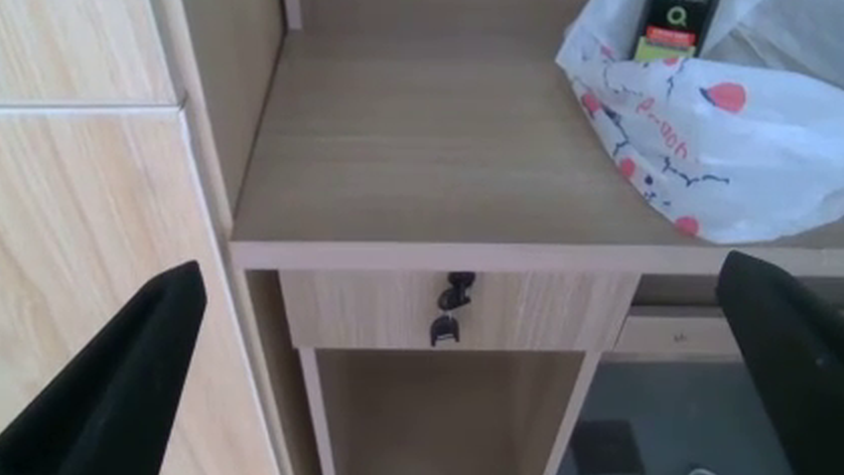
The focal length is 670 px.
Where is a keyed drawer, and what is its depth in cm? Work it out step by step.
Position in the image: (359, 308)
Endpoints: (287, 310), (625, 310)
Apparent size = 625 - 287 = 338 px
Real size: about 28.0 cm
Distance = focal length * real size / apparent size = 670 * 28.0 / 338 = 55.5 cm
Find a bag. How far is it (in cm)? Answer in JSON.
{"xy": [744, 133], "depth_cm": 43.1}
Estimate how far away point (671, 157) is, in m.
0.471
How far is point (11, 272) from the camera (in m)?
0.507
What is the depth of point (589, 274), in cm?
51.7
